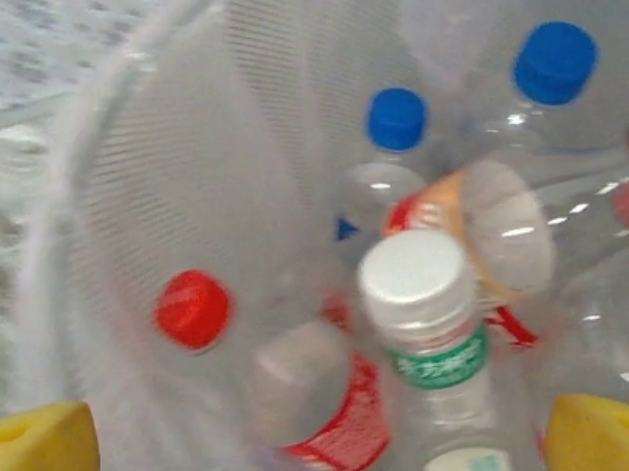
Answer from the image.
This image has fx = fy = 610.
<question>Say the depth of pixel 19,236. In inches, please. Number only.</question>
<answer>23.3</answer>
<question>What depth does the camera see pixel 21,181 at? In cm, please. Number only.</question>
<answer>62.0</answer>
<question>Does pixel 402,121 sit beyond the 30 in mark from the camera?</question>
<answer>No.</answer>
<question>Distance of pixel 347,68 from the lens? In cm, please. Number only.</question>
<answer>28.3</answer>
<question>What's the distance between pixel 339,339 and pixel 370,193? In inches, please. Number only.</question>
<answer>3.0</answer>
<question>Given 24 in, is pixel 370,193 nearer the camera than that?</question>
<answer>Yes.</answer>
